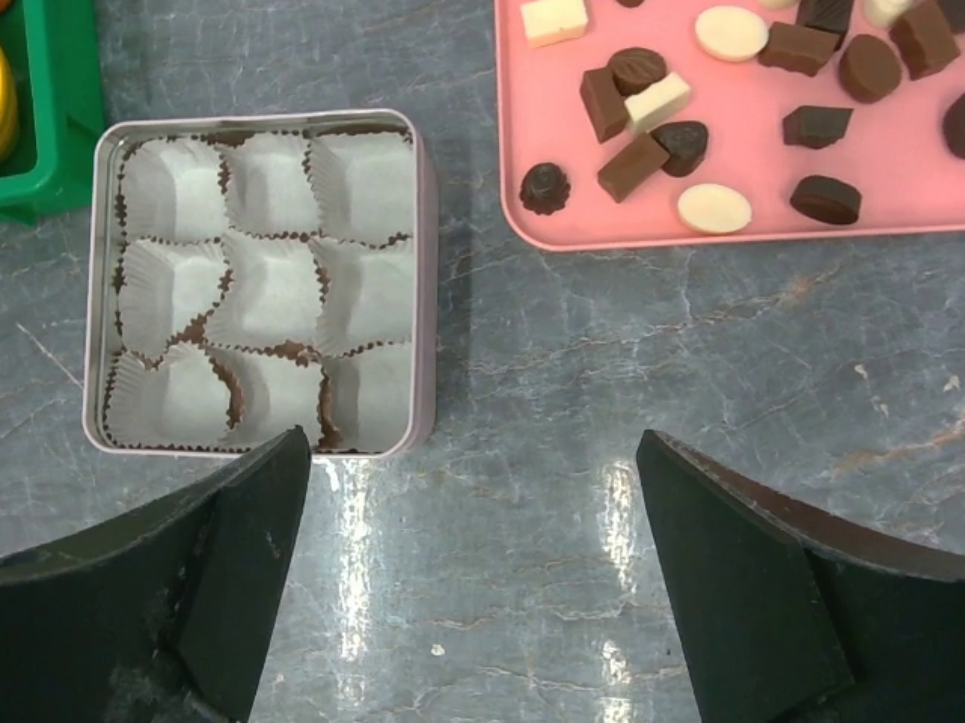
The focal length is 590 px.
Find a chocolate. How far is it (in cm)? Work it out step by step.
Position in the image: (825, 199)
Opposite edges: (797, 190), (858, 210)
Size in pixels = sqrt((858 - 797)^2 + (210 - 190)^2) = 64 px
True size: about 3.3 cm
Depth = focal length * true size / size in pixels = 590 * 3.3 / 64 = 30.4 cm
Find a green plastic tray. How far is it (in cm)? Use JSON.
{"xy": [49, 36], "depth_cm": 32.8}
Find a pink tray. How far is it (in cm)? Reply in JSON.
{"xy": [893, 154], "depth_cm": 32.7}
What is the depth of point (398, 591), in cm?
34.5
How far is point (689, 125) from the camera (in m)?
0.325
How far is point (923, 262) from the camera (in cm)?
32.5
